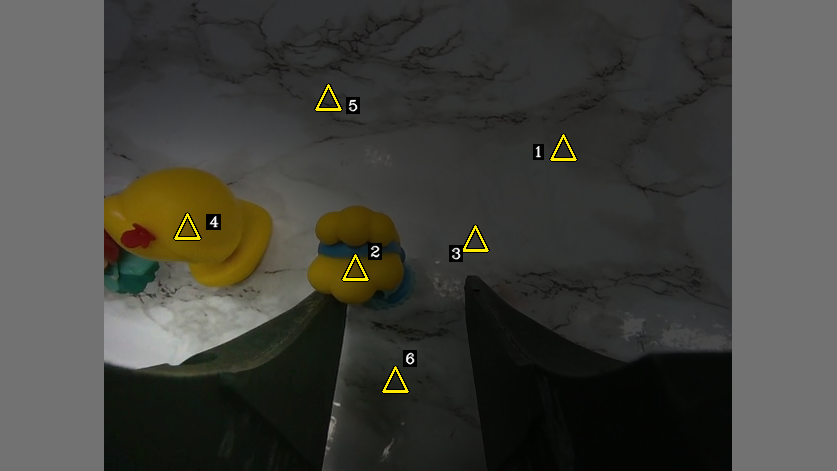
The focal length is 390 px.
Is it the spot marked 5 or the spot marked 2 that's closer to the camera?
spot marked 2
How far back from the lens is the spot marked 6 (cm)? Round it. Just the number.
15
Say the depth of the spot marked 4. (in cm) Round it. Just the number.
13
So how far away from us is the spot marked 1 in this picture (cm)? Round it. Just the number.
17
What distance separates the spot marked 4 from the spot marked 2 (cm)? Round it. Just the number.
6
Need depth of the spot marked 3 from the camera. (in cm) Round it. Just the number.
16
